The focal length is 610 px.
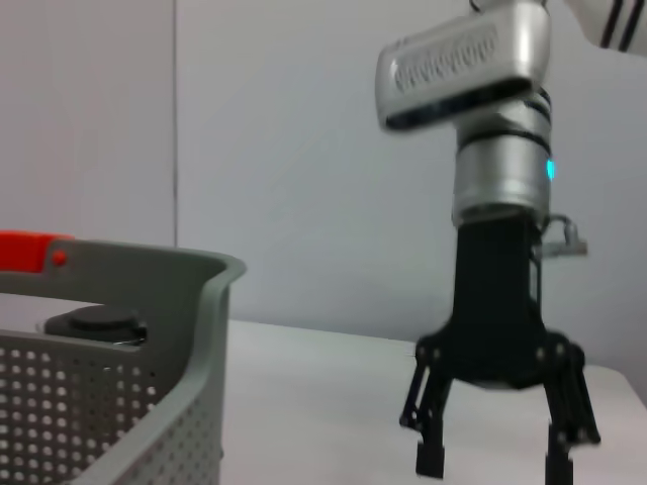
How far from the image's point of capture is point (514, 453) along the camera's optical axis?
51.6 centimetres

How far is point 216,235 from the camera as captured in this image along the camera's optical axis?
0.836 m

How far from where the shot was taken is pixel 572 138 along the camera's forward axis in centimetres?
71.8

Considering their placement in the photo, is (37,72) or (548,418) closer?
(548,418)

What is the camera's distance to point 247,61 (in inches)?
31.01

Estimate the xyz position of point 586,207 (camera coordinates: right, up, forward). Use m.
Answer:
(0.316, 0.044, 0.728)

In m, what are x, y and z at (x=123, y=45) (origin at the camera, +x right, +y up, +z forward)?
(-0.246, 0.255, 0.795)

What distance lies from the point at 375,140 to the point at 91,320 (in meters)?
0.452

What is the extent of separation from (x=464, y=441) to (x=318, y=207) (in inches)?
14.55

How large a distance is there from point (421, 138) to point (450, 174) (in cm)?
5.7

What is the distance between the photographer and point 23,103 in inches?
32.76

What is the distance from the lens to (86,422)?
1.211ft

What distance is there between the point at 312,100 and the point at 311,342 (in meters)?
0.303

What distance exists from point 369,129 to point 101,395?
1.666 ft

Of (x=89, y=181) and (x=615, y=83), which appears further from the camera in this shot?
(x=89, y=181)

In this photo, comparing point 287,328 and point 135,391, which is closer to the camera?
point 135,391

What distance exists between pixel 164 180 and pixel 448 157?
0.372 m

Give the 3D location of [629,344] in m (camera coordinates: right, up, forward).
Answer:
(0.373, -0.118, 0.745)

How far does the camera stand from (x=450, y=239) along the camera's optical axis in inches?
30.50

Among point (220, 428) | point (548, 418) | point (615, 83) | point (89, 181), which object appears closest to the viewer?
point (220, 428)

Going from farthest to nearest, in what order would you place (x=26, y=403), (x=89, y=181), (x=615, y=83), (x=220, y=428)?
(x=89, y=181) → (x=615, y=83) → (x=26, y=403) → (x=220, y=428)

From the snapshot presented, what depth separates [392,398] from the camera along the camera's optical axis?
602 mm

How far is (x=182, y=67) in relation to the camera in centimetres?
80.3
